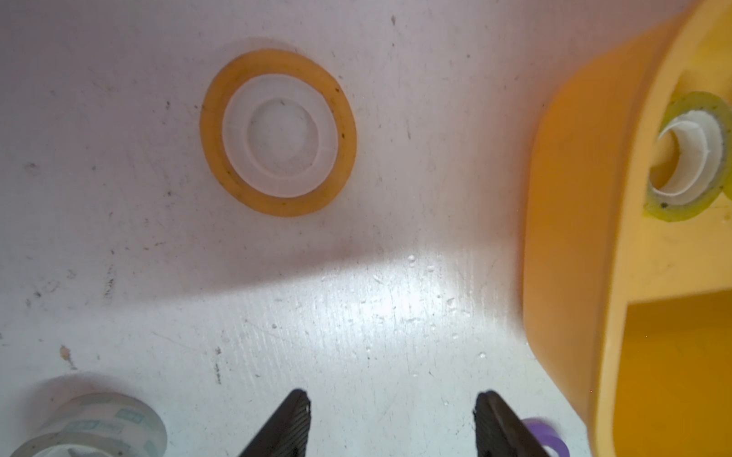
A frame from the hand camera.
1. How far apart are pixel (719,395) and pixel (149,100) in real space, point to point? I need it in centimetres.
27.2
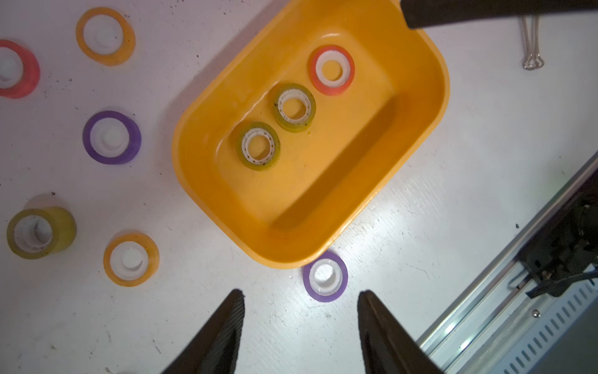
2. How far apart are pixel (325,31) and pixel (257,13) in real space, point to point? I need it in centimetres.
8.2
